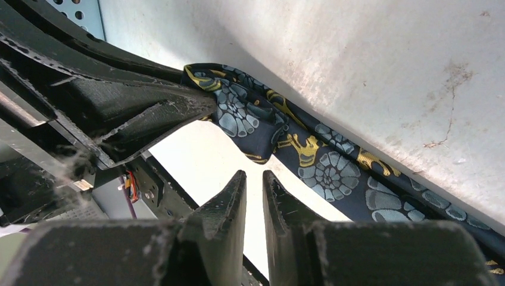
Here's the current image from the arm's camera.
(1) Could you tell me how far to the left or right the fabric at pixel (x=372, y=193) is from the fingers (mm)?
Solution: 68 to the right
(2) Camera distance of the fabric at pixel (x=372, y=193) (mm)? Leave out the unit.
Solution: 145
